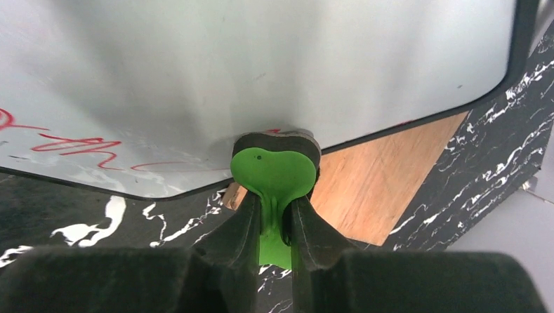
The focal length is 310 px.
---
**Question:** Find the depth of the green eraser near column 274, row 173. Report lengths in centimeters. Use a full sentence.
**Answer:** The camera depth at the green eraser near column 274, row 173 is 12.3 centimetres.

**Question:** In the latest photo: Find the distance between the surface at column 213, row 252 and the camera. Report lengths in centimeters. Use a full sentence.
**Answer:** Relative to the camera, the surface at column 213, row 252 sits at a depth of 7.4 centimetres.

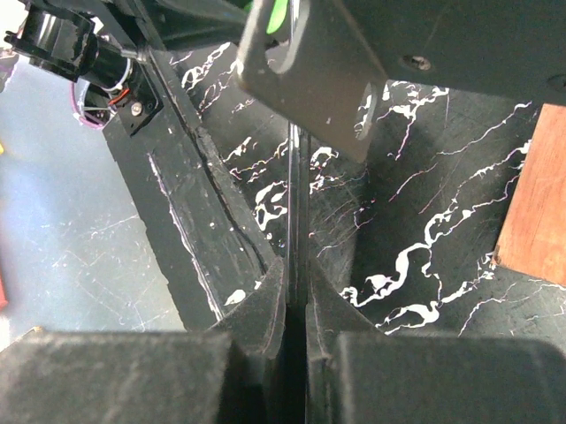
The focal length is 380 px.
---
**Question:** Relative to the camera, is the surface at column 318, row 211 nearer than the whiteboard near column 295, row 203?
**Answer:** No

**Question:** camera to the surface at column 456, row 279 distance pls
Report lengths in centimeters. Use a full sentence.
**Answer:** The camera depth at the surface at column 456, row 279 is 31.4 centimetres.

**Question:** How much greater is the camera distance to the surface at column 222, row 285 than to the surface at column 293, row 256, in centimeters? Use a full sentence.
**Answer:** Subtracting the depth of the surface at column 293, row 256 from that of the surface at column 222, row 285 gives 33.5 centimetres.

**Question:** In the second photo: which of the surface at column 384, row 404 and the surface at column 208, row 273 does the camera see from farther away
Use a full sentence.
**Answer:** When the surface at column 384, row 404 and the surface at column 208, row 273 are compared by camera distance, the farther is the surface at column 208, row 273.

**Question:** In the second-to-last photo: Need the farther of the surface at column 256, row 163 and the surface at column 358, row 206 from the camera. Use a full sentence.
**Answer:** As for the surface at column 256, row 163 and the surface at column 358, row 206, the farther away is the surface at column 358, row 206.

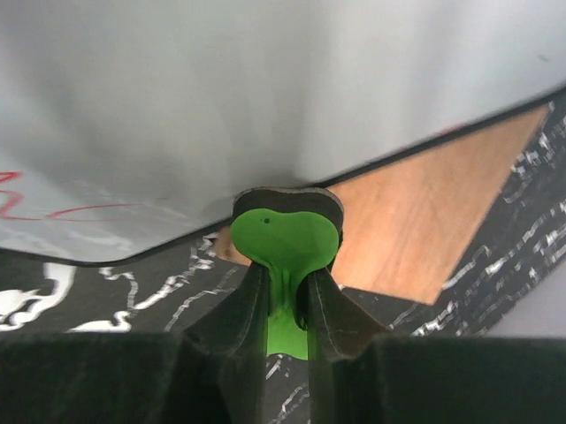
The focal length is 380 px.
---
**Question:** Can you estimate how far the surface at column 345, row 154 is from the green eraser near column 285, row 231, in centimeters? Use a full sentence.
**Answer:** The green eraser near column 285, row 231 and the surface at column 345, row 154 are 11.8 centimetres apart.

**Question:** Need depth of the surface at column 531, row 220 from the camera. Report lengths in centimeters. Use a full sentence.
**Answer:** Measured from the camera, the surface at column 531, row 220 is 40.2 centimetres away.

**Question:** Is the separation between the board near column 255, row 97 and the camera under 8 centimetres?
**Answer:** No

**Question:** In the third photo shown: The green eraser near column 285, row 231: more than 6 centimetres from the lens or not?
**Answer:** Yes

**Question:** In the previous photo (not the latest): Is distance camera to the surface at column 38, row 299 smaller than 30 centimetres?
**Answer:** No

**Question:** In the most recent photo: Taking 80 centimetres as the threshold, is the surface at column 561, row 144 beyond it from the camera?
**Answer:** No

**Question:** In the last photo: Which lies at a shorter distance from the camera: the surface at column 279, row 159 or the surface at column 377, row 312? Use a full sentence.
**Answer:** Weighing the surface at column 279, row 159 against the surface at column 377, row 312 for camera distance, the nearer is the surface at column 279, row 159.

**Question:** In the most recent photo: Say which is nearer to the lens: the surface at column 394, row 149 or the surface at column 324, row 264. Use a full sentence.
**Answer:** Looking at the surface at column 394, row 149 and the surface at column 324, row 264, the camera sits closer to the surface at column 324, row 264.

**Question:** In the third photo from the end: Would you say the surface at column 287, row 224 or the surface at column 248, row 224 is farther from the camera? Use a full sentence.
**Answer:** Of the two, the surface at column 287, row 224 and the surface at column 248, row 224, the farther is the surface at column 287, row 224.

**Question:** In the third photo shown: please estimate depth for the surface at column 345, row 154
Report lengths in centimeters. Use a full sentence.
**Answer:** Looking through the camera, the surface at column 345, row 154 is about 22.6 centimetres away.

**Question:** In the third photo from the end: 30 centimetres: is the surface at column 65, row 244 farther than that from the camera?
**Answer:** No

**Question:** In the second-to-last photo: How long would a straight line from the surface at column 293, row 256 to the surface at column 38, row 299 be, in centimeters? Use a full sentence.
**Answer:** The distance from the surface at column 293, row 256 to the surface at column 38, row 299 is 65.7 centimetres.

